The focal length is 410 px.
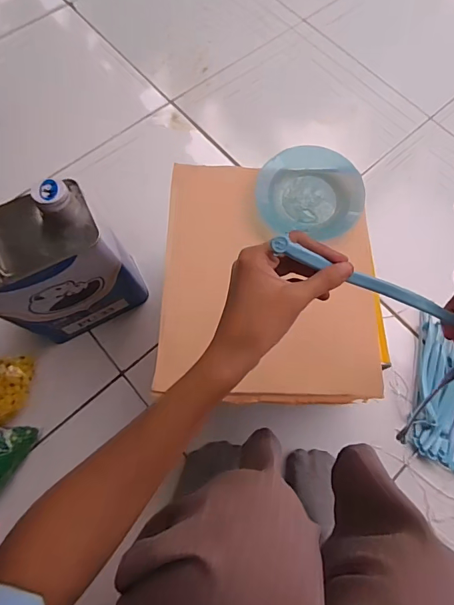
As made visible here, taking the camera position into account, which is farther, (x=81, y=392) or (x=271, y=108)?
(x=271, y=108)

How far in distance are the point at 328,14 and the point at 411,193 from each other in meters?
0.52

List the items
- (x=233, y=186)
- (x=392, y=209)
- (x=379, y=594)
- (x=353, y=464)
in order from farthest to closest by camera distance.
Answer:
(x=392, y=209) > (x=233, y=186) > (x=353, y=464) > (x=379, y=594)

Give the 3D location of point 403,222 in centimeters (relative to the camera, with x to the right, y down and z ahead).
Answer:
(39.0, -17.7, 84.8)

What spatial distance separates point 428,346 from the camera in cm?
64.5

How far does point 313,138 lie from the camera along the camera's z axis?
876mm

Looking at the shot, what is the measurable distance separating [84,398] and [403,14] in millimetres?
1120

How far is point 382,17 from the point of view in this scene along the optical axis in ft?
3.03

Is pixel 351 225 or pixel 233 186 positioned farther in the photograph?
pixel 233 186

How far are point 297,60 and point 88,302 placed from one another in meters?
0.71

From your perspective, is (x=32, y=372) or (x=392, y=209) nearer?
(x=32, y=372)

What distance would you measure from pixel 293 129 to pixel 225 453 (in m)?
0.68

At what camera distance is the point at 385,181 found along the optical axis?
0.85 meters

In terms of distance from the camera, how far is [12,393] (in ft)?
2.16

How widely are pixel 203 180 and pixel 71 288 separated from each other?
225 mm

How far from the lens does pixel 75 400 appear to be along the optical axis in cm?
71.3

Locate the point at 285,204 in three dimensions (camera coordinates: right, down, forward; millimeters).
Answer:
(73, -120, 483)

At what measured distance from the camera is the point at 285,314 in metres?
0.28

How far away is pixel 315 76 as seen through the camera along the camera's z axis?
881 mm

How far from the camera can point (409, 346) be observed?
0.66 metres

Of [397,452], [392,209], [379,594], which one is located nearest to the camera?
[379,594]

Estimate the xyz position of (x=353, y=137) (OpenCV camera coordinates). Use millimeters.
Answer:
(286, -372, 859)

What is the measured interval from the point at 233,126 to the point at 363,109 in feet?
0.96
